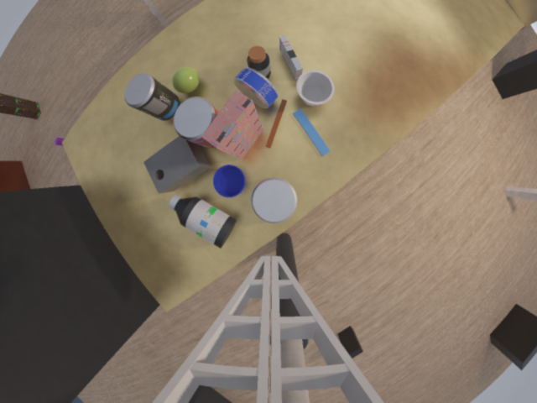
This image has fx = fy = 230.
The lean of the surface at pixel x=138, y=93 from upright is 90 degrees.
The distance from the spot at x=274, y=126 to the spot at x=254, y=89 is 0.09 meters.
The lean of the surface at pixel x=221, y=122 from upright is 90 degrees.
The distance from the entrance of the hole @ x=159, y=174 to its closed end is 0.02 meters.
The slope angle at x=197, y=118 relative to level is 0 degrees.
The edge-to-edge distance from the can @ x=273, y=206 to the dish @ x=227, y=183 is 0.02 meters.
